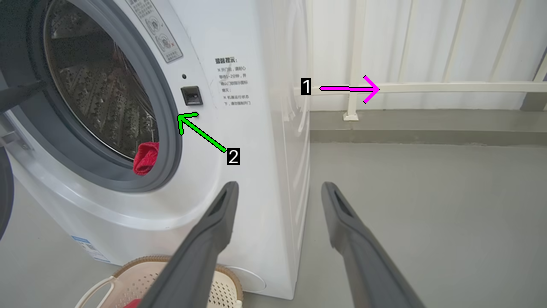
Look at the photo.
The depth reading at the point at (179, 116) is 11 in.
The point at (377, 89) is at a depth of 43 in.
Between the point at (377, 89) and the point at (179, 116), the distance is 45 in.
